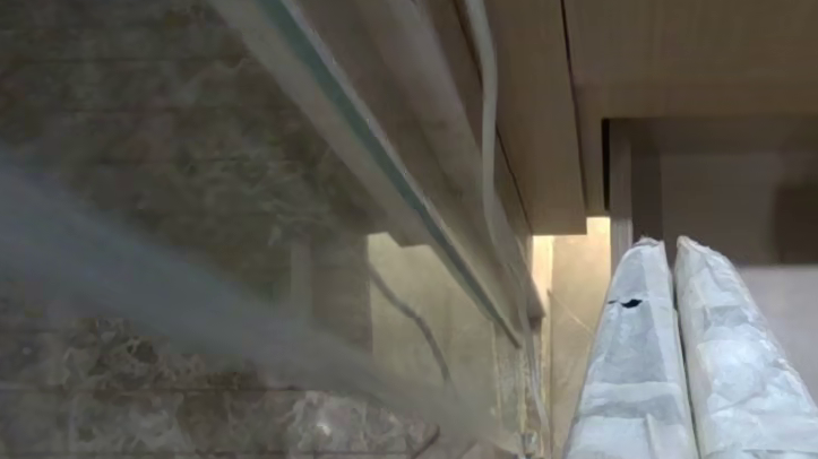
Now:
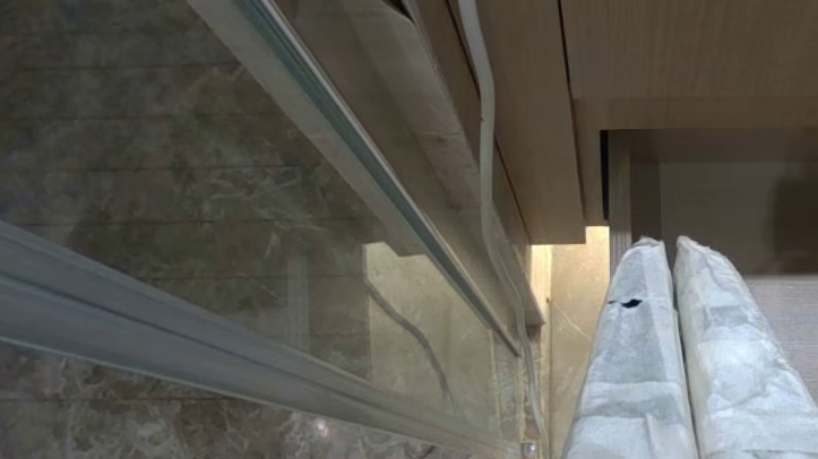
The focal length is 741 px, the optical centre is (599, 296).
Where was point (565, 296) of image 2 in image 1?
[566, 289]
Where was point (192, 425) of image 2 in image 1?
[195, 416]
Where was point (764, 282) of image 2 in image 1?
[765, 272]
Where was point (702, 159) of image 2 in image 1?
[702, 151]
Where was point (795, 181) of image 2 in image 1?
[795, 172]
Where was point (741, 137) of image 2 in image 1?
[741, 127]
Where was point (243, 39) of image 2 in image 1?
[251, 14]
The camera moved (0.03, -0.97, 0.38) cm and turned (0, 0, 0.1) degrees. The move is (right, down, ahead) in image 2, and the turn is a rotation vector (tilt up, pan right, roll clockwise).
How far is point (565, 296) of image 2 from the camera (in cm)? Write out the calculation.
Match in image 1: (566, 289)
Lens distortion: small
Corrected for the turn = (566, 289) rotated by (0, 0, -0.1) degrees = (566, 289)
Disparity in y = 289 - 296 = -7 px, too small to triangulate
Estimated depth ≈ 89.8 cm
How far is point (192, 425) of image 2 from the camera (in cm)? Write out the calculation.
Match in image 1: (195, 416)
Lens distortion: small
Corrected for the turn = (195, 416) rotated by (0, 0, -0.1) degrees = (195, 417)
Disparity in y = 417 - 425 = -8 px, too small to triangulate
Estimated depth ≈ 83.9 cm
